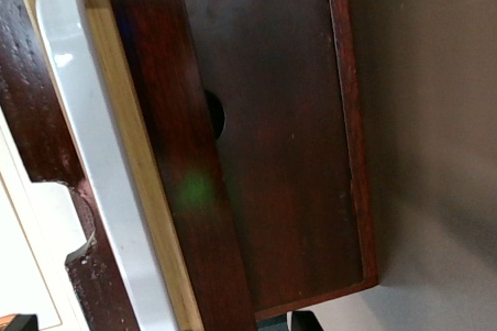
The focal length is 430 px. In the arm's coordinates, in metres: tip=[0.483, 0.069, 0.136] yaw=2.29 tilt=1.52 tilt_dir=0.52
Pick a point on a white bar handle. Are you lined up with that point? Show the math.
White bar handle: at (109, 187)
Going straight down, the gripper lands at: (161, 297)
Error right in the image ≈ -0.046 m
Error up in the image ≈ 0.016 m
Image right, in the arm's axes = (cos(yaw), sin(yaw)) = (cos(2.29), sin(2.29)) = (-0.659, 0.752)
Image up, in the arm's axes = (-sin(yaw), cos(yaw)) = (-0.752, -0.659)
Move = error right · image right + error up · image up = -0.046 · (-0.659, 0.752) + 0.016 · (-0.752, -0.659) = (0.018, -0.045) m
Target = tip + move = (0.483, 0.069) + (0.018, -0.045) = (0.501, 0.024) m
Length of the move = √(0.018² + (-0.045)²) = 0.048 m
Lined up (within 0.02 m)? 0.048 ≥ 0.02, so no
